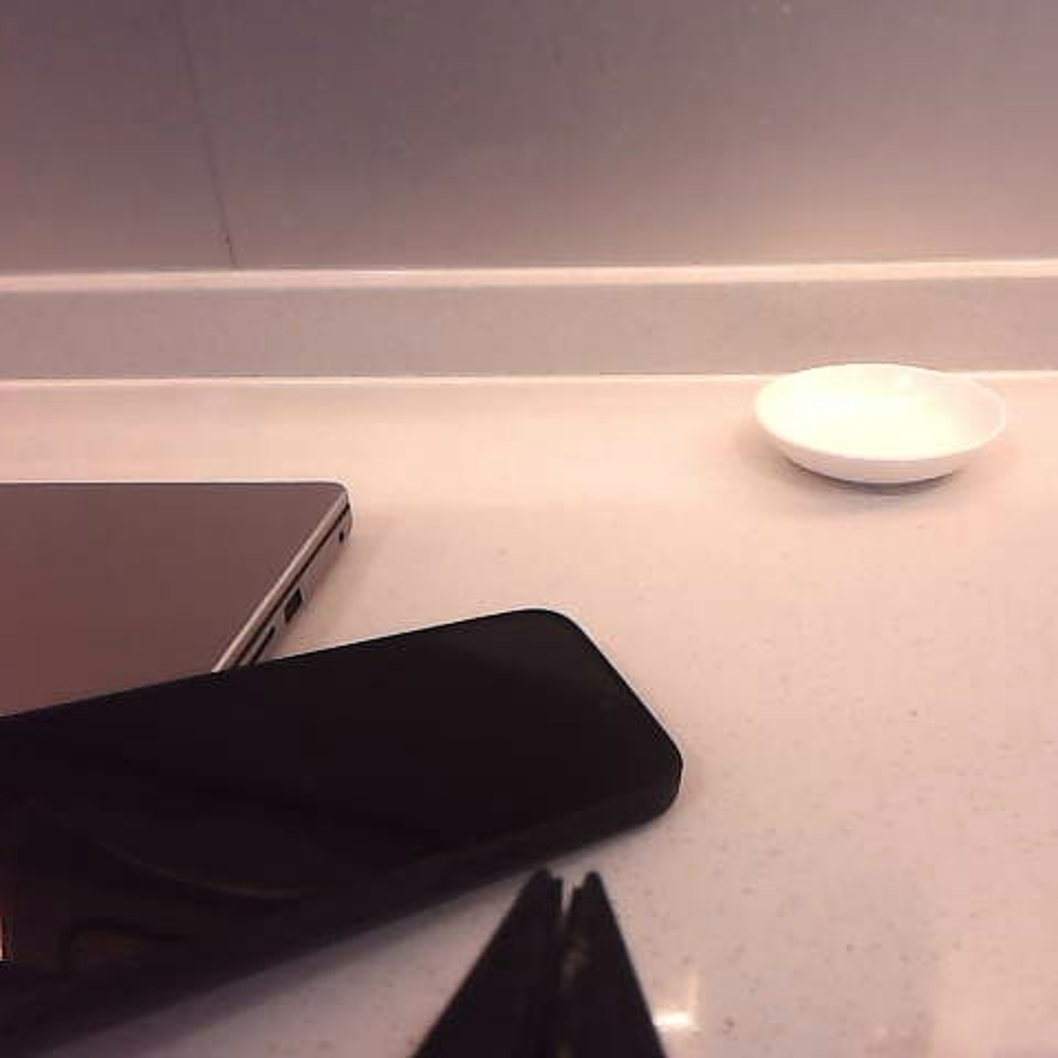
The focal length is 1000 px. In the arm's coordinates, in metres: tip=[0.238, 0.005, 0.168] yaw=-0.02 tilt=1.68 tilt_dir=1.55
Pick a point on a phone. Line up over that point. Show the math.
Phone: at (281, 805)
Where the gripper would land: below the image
Offset right in the image ≈ -0.079 m
Offset up in the image ≈ 0.102 m
Image right, in the arm's axes = (cos(yaw), sin(yaw)) = (cos(-0.02), sin(-0.02)) = (1.000, -0.020)
Image up, in the arm's axes = (-sin(yaw), cos(yaw)) = (0.020, 1.000)
Move = offset right · image right + offset up · image up = -0.079 · (1.000, -0.020) + 0.102 · (0.020, 1.000) = (-0.077, 0.104) m
Target = tip + move = (0.238, 0.005) + (-0.077, 0.104) = (0.161, 0.109) m
Distance to move = √((-0.077)² + 0.104²) = 0.129 m
Already lined up (within 0.02 m)? 0.129 ≥ 0.02, so no
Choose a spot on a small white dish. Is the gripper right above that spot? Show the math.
Small white dish: at (880, 422)
Where the gripper would land: below the image
Offset right in the image ≈ 0.094 m
Offset up in the image ≈ 0.348 m
Image right, in the arm's axes = (cos(yaw), sin(yaw)) = (cos(-0.02), sin(-0.02)) = (1.000, -0.020)
Image up, in the arm's axes = (-sin(yaw), cos(yaw)) = (0.020, 1.000)
Move = offset right · image right + offset up · image up = 0.094 · (1.000, -0.020) + 0.348 · (0.020, 1.000) = (0.101, 0.346) m
Target = tip + move = (0.238, 0.005) + (0.101, 0.346) = (0.339, 0.351) m
Distance to move = √(0.101² + 0.346²) = 0.360 m
Lined up (within 0.02 m)? 0.360 ≥ 0.02, so no
